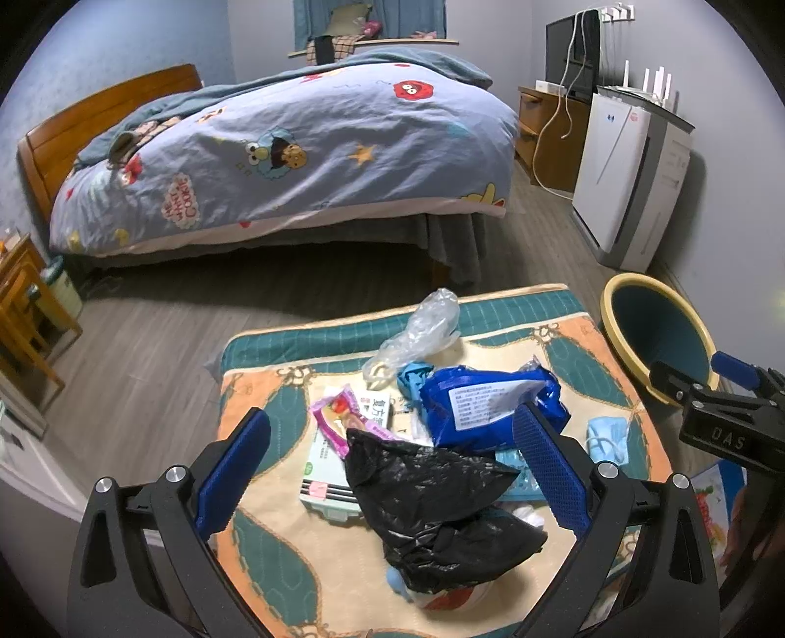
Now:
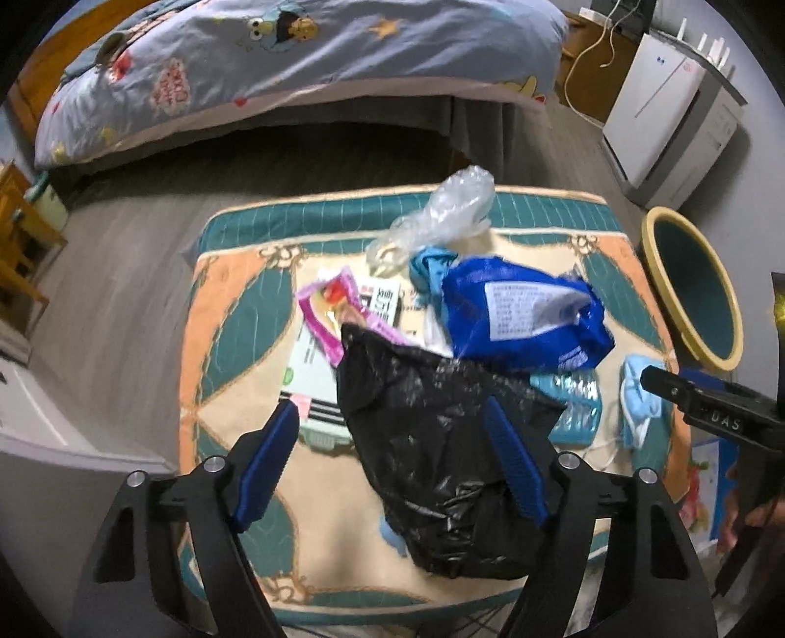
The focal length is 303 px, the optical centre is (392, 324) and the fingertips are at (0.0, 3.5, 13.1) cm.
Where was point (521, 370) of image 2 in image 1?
[485, 450]
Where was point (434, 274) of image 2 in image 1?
[414, 385]
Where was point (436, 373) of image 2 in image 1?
[415, 458]
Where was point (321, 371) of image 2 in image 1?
[333, 463]
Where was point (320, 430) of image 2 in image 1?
[335, 506]
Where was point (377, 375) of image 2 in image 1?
[372, 462]
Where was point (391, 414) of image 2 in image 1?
[383, 486]
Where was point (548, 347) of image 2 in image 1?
[507, 429]
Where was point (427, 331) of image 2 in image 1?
[413, 428]
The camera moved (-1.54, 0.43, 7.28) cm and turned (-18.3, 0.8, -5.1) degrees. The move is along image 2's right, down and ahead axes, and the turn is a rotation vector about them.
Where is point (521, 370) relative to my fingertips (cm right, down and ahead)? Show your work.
Same point in image 1: (485, 450)
Lens distortion: small
Corrected for the turn = (485, 450) rotated by (18.3, -0.8, 5.1) degrees = (467, 353)
Disparity in x = 467 − 521 = -54 px
Pixels from centre = 467 − 392 = 75 px
Depth = (focal length × move right − pixels from centre × move ahead) ÷ disparity = (303 × (-1.54) − 75 × 7.28) ÷ (-54) = (-466.62 − 546) ÷ (-54) = -1012.62 ÷ (-54) = 18.8 cm
Right of the camera ≈ 8.5 cm
Down from the camera ≈ 3.1 cm
From the fingertips = (right, down, depth) − fingertips = (8.5, 3.1, 18.8) − (0.0, 3.5, 13.1) = (8.5, -0.4, 5.7) cm
Between the fingers? no
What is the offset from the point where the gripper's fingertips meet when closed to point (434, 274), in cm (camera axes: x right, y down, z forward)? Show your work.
Same point in image 1: (414, 385)
Lens distortion: small
Corrected for the turn = (414, 385) rotated by (18.3, -0.8, 5.1) degrees = (408, 289)
Disparity in x = 408 − 434 = -26 px
Pixels from centre = 408 − 392 = 16 px
Depth = (focal length × move right − pixels from centre × move ahead) ÷ disparity = (303 × (-1.54) − 16 × 7.28) ÷ (-26) = (-466.62 − 116.48) ÷ (-26) = -583.1 ÷ (-26) = 22.4 cm
Right of the camera = (x − centre x) × depth ÷ focal length = (434 − 392) × 22.4 ÷ 303 = 3.1 cm
Down from the camera = (y − centre y) × depth ÷ focal length = (274 − 324) × 22.4 ÷ 303 = -3.7 cm
From the fingertips = (right, down, depth) − fingertips = (3.1, -3.7, 22.4) − (0.0, 3.5, 13.1) = (3.1, -7.2, 9.3) cm
Between the fingers? no
